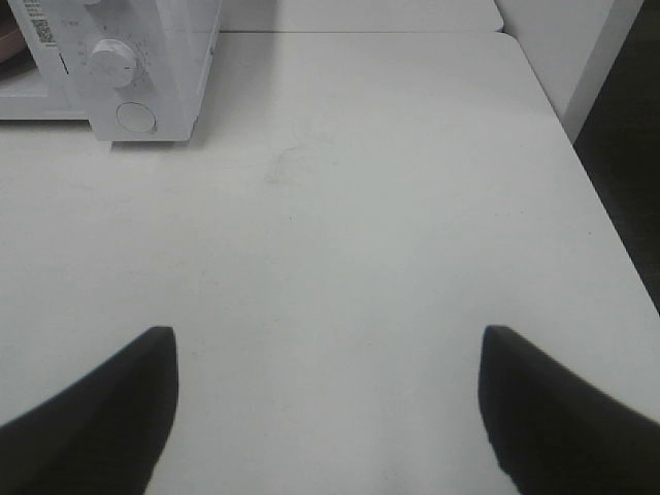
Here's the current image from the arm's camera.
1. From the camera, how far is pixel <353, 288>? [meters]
It's about 0.421 m away.
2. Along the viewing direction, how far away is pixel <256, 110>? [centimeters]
Its depth is about 57.4 cm.
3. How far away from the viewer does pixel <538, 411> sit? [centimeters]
9.4 cm or so.
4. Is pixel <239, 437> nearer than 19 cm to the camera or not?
No.
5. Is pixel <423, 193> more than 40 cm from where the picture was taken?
Yes.
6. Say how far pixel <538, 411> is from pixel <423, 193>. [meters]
It comes to 0.409 m.
